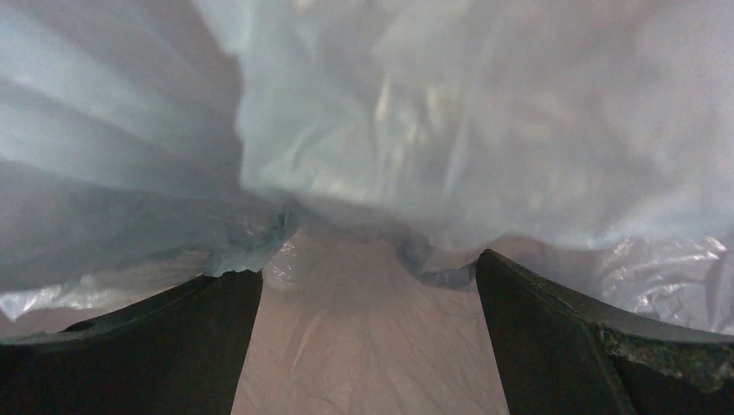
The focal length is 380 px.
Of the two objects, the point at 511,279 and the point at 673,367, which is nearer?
the point at 673,367

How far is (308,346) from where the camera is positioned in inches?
6.75

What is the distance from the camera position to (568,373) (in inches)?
3.15

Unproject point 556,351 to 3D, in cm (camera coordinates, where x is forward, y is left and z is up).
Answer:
(8.5, -4.2, -3.2)

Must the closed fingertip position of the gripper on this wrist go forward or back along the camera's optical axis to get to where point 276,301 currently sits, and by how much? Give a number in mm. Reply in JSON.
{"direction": "forward", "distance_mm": 28}

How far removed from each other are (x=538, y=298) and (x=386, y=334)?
0.09 m

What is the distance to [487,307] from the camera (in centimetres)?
13.7

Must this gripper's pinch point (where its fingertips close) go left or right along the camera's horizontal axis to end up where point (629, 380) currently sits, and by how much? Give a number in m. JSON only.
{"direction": "right", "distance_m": 0.043}

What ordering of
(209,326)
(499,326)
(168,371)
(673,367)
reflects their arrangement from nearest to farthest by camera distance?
1. (673,367)
2. (168,371)
3. (209,326)
4. (499,326)

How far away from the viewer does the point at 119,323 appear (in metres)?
0.08

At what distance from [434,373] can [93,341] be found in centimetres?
13.6

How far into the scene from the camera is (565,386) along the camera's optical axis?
3.20 inches

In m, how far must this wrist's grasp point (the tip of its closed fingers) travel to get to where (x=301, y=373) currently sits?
0.07

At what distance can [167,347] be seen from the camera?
0.08 meters

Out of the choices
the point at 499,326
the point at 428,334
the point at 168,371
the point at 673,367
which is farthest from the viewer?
the point at 428,334

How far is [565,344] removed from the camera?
81 mm

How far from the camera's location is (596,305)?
0.09m

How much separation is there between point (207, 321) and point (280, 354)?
0.08 metres

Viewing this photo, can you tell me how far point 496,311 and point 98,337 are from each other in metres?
0.11

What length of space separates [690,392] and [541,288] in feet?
0.16

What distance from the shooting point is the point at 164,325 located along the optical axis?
0.08 metres

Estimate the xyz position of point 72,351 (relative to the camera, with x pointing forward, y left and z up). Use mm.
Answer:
(56, 45, -21)

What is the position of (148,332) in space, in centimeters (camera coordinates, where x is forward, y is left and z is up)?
(7.5, 4.5, -2.4)

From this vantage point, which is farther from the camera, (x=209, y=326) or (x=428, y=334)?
(x=428, y=334)

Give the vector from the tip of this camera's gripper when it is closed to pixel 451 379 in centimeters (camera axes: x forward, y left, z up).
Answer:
(1.4, -3.6, -5.5)

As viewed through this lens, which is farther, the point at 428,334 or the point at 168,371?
the point at 428,334
